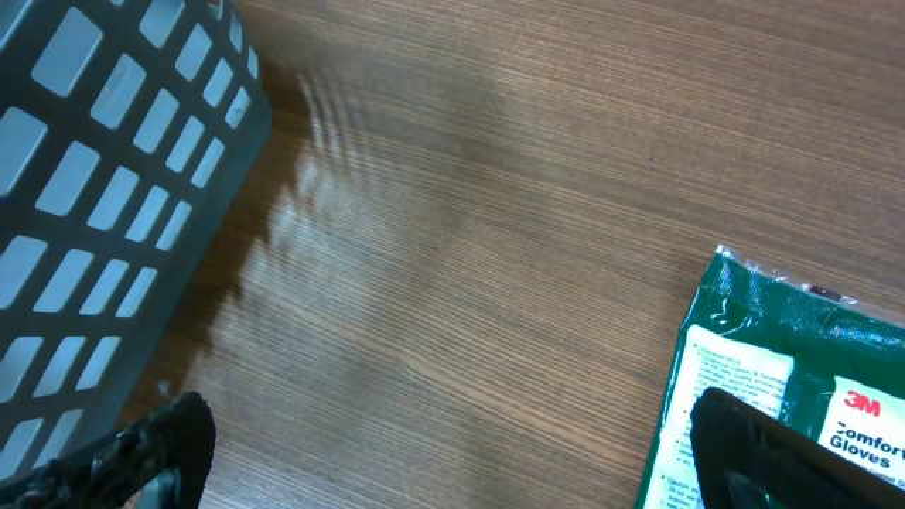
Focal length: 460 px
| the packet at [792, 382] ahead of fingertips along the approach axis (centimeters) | 11 |
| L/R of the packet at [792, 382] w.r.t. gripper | right |
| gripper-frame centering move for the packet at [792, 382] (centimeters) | right by 17, down by 9 |
